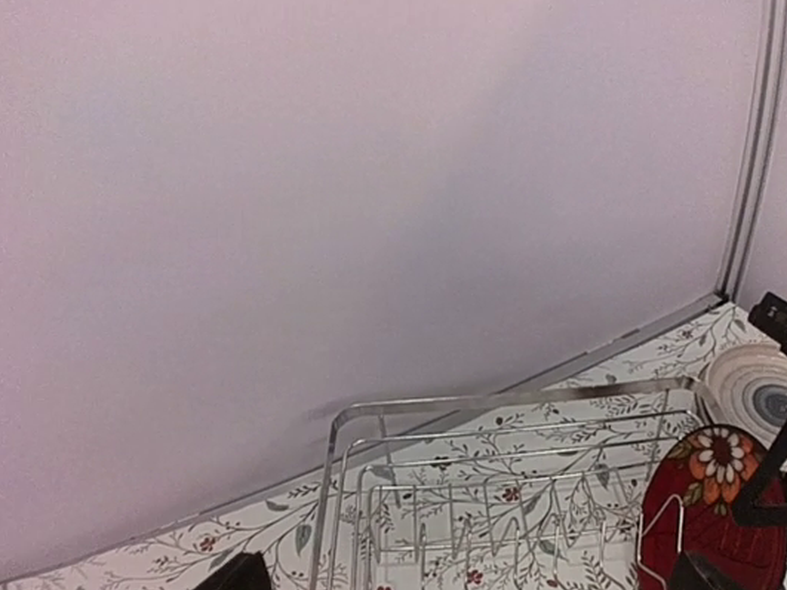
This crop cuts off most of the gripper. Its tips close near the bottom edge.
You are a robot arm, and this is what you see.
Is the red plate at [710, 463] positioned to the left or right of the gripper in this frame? Right!
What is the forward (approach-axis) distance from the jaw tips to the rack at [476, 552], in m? About 0.216 metres.
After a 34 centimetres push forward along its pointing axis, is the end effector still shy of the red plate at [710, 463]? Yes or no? No
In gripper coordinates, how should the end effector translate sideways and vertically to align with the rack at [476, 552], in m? 0.007 metres to the right, 0.252 metres down.
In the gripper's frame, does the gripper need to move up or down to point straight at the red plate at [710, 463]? Down.
